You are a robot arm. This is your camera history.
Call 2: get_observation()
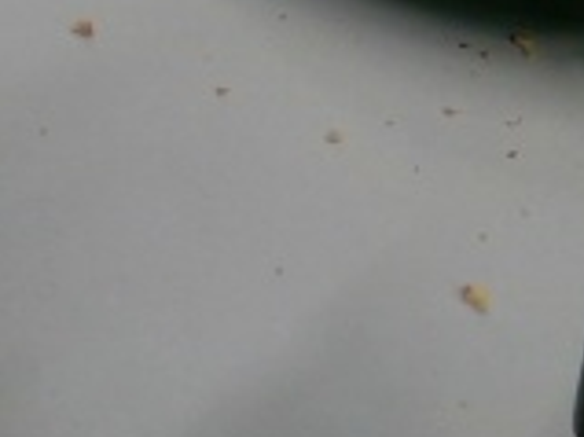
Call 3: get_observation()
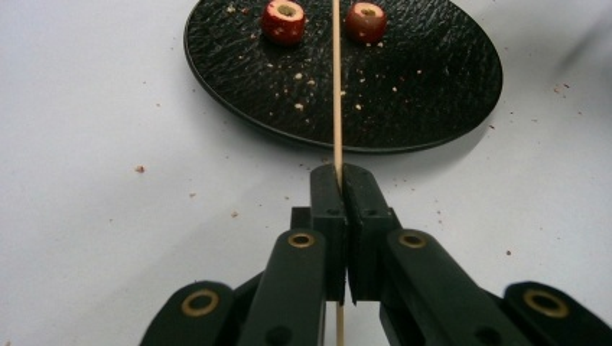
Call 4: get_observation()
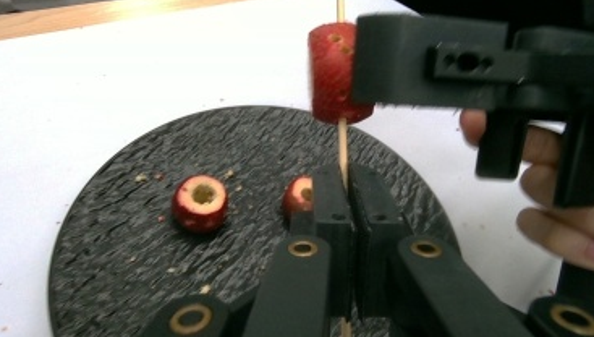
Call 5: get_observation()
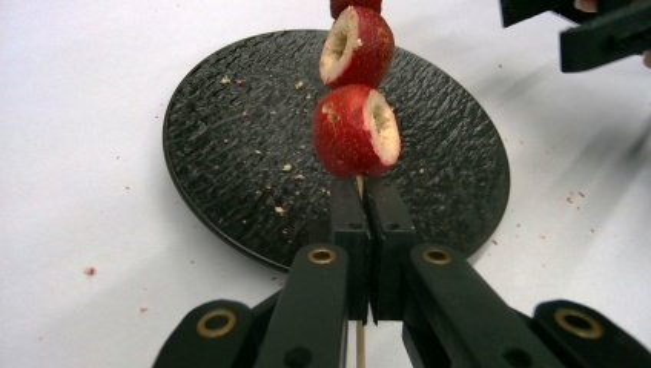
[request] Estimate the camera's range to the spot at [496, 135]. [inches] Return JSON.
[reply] {"answer_in": 9}
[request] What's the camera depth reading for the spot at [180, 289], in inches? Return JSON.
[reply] {"answer_in": 6}
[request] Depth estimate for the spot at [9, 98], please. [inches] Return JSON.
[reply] {"answer_in": 8}
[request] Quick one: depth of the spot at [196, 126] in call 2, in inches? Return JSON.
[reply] {"answer_in": 6}
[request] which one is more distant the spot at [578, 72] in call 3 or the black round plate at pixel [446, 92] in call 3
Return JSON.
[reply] {"answer": "spot at [578, 72] in call 3"}
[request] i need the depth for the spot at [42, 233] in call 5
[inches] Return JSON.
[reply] {"answer_in": 6}
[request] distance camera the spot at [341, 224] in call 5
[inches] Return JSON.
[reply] {"answer_in": 3}
